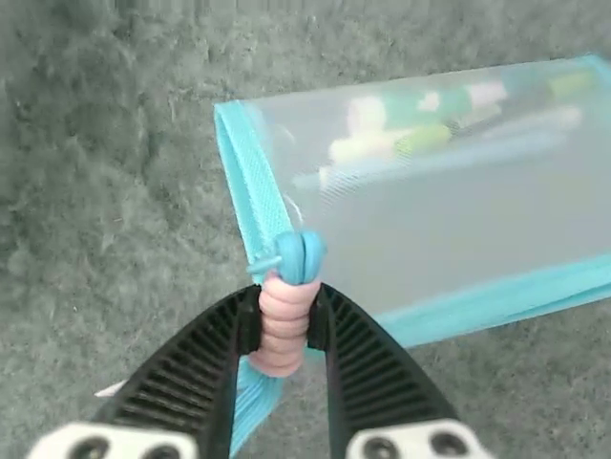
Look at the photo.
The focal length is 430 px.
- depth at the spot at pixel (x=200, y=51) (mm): 232
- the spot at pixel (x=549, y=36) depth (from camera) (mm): 253
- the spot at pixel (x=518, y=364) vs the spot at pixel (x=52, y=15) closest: spot at pixel (x=52, y=15)
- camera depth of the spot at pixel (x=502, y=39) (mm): 250
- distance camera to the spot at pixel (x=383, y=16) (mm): 242
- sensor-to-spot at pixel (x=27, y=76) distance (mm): 223
